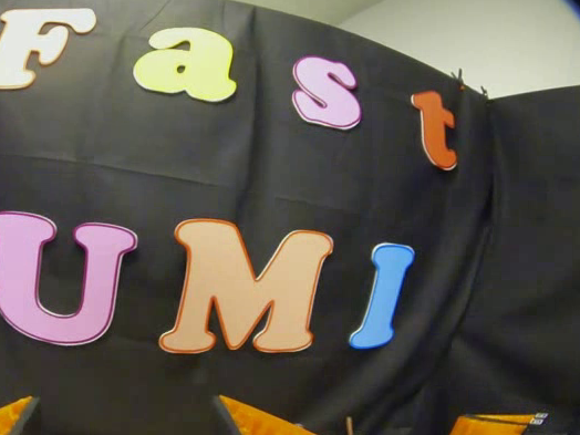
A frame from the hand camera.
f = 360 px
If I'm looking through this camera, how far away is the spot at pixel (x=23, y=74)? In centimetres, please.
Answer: around 55.4 cm
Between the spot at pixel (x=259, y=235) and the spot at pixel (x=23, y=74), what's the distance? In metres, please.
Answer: around 0.652 m
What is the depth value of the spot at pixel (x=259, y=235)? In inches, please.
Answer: around 28.0 in
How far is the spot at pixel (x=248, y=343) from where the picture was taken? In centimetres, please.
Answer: around 69.8 cm
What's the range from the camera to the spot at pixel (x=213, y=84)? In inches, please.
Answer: around 28.0 in
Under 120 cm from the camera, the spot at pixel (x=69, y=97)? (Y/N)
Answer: Y
